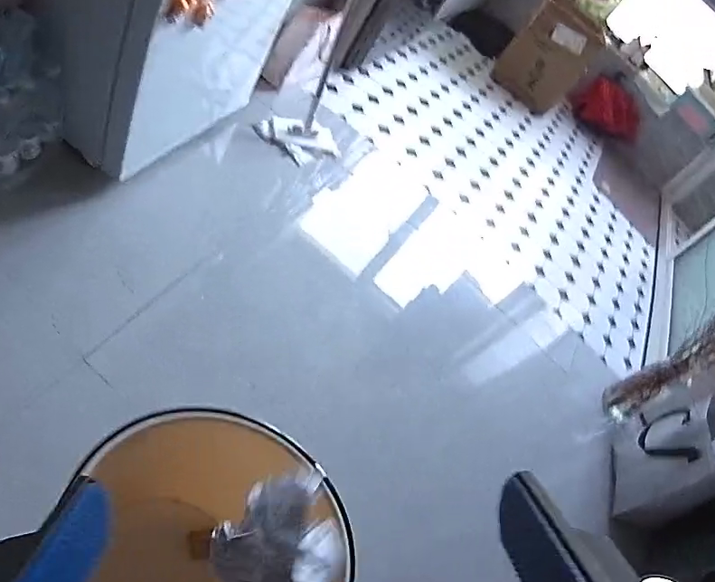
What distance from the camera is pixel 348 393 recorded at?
1027mm

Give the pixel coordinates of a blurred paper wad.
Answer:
[274, 548]

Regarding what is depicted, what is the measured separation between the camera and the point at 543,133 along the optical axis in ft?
7.012

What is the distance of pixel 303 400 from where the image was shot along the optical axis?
3.194ft

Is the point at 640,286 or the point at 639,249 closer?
the point at 640,286

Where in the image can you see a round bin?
(212, 558)

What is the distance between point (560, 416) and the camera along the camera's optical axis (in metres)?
1.276

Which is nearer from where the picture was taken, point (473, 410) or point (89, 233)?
point (89, 233)

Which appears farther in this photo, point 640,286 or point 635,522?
point 640,286

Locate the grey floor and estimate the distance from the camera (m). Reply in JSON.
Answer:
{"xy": [266, 330], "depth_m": 1.015}

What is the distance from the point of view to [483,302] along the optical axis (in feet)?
4.445

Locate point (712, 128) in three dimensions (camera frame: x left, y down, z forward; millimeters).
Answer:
(-1740, -808, 2226)

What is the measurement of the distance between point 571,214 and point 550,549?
194.7cm

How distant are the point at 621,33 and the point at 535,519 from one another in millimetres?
2942

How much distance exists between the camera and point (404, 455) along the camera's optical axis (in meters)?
1.007

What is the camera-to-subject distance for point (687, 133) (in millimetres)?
2315

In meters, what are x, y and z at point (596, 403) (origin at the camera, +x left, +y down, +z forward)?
(-0.645, 0.287, 1.375)

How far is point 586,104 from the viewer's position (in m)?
2.380

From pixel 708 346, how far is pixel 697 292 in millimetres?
501

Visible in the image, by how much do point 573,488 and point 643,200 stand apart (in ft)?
5.542
